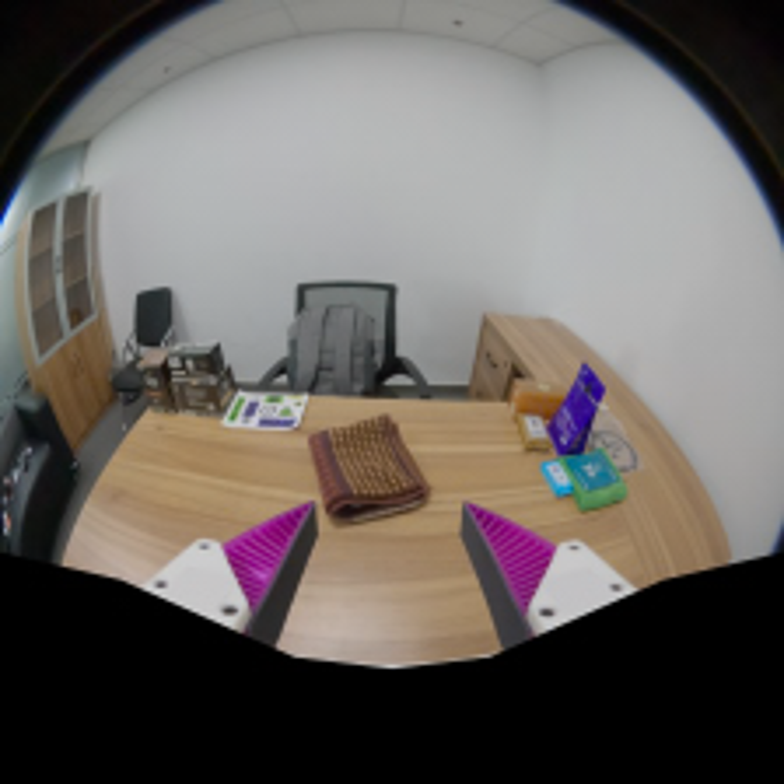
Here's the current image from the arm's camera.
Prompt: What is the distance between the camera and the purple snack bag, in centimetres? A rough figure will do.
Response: 59 cm

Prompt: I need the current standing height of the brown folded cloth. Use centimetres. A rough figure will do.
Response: 6 cm

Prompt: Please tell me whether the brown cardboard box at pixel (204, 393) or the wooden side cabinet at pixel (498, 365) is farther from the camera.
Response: The wooden side cabinet

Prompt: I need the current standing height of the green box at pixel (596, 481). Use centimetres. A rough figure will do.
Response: 3 cm

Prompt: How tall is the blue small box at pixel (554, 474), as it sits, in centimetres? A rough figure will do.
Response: 2 cm

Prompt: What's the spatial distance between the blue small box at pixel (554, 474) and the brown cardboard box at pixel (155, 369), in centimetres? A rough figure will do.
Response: 91 cm

